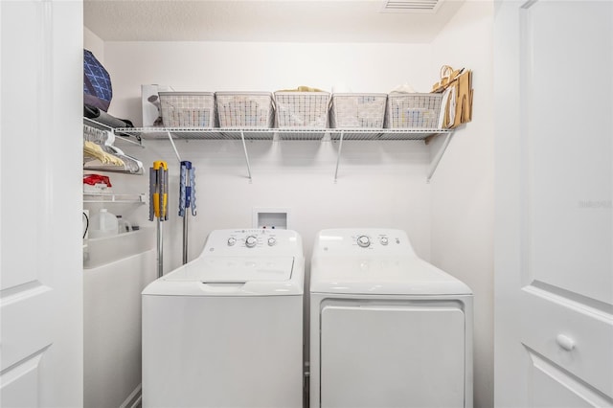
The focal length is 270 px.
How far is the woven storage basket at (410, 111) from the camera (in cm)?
169.1
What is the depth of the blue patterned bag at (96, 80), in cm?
145.2
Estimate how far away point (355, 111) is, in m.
1.675
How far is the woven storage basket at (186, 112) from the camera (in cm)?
166.5
